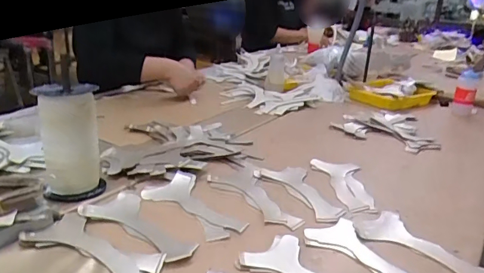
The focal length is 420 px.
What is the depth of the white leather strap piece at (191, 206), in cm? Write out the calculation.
Edge pixels: (140, 193), (248, 224)
True span: about 18.1 cm
Span in pixels = sqrt((248 - 140)^2 + (224 - 193)^2) = 112 px
Distance = focal length * true span / span in pixels = 420 * 18.1 / 112 = 67.9 cm
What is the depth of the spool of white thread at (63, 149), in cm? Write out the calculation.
Edge pixels: (62, 85), (71, 201)
True span: about 18.4 cm
Span in pixels = sqrt((71 - 62)^2 + (201 - 85)^2) = 116 px
Distance = focal length * true span / span in pixels = 420 * 18.4 / 116 = 66.6 cm
